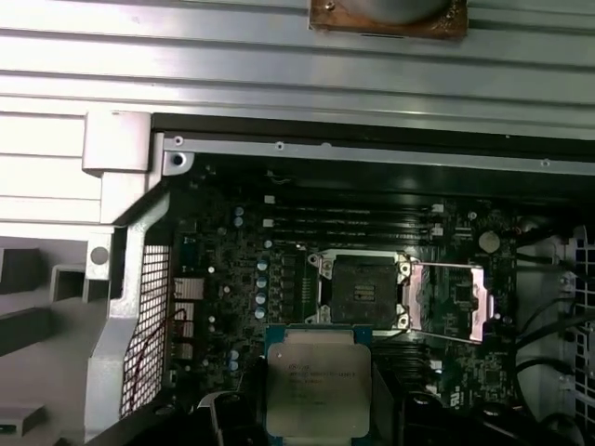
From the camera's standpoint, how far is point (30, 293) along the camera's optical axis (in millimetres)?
329

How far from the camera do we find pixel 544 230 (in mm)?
352

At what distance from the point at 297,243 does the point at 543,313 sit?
0.249 m

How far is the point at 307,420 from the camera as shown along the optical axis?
0.150 m

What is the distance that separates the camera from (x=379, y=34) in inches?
14.41

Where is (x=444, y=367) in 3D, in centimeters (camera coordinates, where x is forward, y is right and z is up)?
(33.2, 13.5, -12.7)

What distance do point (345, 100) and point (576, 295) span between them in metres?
0.290

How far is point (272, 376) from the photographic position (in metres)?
0.152

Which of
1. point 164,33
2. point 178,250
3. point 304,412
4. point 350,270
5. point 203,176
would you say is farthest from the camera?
point 164,33

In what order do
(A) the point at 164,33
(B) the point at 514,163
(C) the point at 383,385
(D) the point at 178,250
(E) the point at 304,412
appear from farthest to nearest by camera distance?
1. (A) the point at 164,33
2. (D) the point at 178,250
3. (B) the point at 514,163
4. (E) the point at 304,412
5. (C) the point at 383,385

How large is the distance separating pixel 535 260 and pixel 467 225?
0.274 ft

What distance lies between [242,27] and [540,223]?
0.351 meters

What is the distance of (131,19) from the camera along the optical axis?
352mm

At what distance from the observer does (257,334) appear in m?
0.325

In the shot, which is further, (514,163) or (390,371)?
(514,163)

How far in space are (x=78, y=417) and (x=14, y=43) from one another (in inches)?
13.89

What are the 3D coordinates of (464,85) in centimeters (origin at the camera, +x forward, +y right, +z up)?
(36.8, 16.9, 14.3)

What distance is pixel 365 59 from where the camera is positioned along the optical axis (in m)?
0.364

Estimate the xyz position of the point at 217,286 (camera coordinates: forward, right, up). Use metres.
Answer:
(0.325, -0.070, -0.052)

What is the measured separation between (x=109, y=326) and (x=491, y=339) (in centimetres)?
31.7

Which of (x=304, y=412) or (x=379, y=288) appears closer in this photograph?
(x=304, y=412)

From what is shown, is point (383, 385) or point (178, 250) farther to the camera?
point (178, 250)

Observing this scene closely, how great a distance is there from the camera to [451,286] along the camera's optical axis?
336 millimetres
